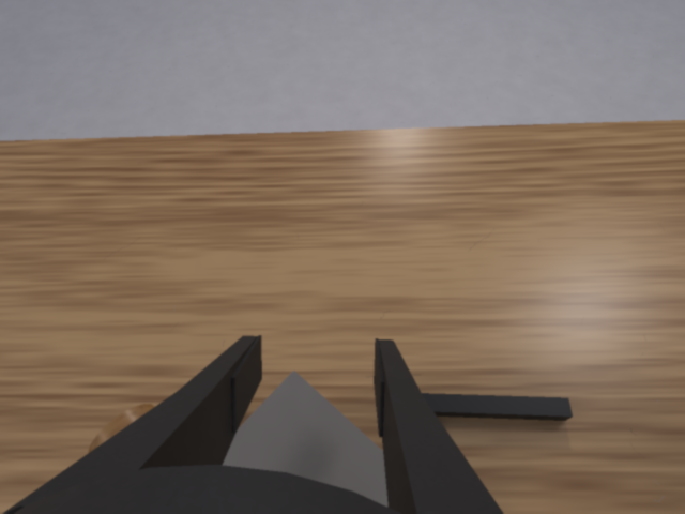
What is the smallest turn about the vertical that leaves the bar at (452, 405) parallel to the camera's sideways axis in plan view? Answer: Approximately 2 deg.
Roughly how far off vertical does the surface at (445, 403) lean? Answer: Approximately 90 deg.
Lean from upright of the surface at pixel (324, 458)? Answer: Approximately 90 deg.
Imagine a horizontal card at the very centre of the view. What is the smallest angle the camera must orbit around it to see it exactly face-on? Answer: Approximately 33 deg.
